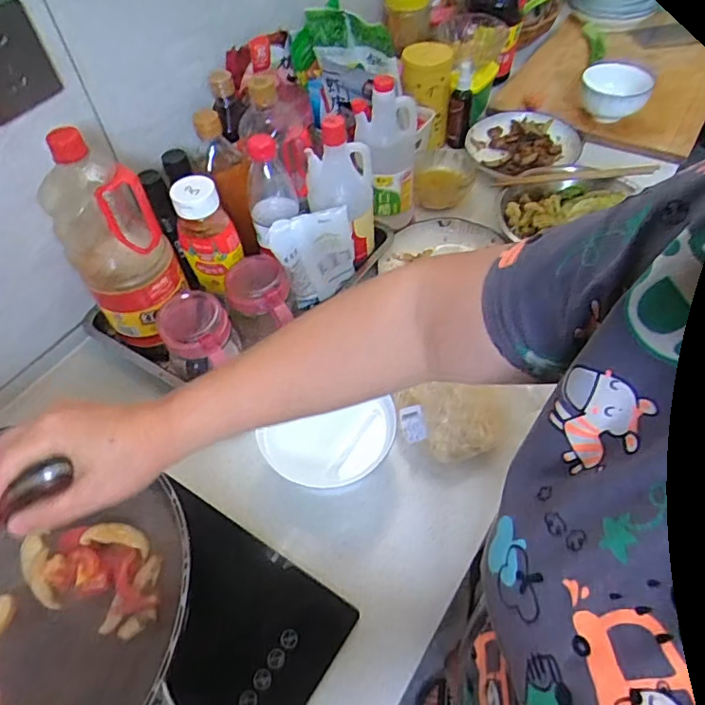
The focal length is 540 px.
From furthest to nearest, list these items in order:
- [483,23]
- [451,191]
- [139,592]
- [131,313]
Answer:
[483,23]
[451,191]
[131,313]
[139,592]

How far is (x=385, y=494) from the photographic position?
0.597 m

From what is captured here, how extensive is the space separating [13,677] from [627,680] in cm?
47.6

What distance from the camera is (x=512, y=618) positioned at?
0.901 feet

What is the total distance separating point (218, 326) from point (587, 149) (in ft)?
2.497

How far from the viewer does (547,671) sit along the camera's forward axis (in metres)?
0.250

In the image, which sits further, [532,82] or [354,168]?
[532,82]

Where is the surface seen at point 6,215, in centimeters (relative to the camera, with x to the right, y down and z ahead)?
(-38.5, -15.2, 60.8)

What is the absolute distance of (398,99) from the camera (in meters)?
0.755

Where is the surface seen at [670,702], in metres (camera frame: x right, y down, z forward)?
(0.127, 0.140, 0.211)

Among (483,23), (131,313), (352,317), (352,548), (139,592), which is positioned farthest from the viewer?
(483,23)

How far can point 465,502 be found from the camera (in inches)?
23.05

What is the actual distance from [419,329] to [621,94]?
2.939ft

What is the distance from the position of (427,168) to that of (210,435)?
747 mm

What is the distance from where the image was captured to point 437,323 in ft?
1.178

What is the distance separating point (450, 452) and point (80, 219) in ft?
1.553

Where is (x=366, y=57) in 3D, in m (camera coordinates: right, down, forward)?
(0.022, -0.458, 0.847)

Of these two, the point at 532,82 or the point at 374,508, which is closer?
the point at 374,508

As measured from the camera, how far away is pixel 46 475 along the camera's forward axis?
1.069 ft

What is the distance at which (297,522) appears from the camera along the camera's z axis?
23.00 inches

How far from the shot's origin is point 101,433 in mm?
340

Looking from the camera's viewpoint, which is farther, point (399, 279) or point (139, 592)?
point (139, 592)

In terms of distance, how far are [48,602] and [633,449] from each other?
0.497 meters
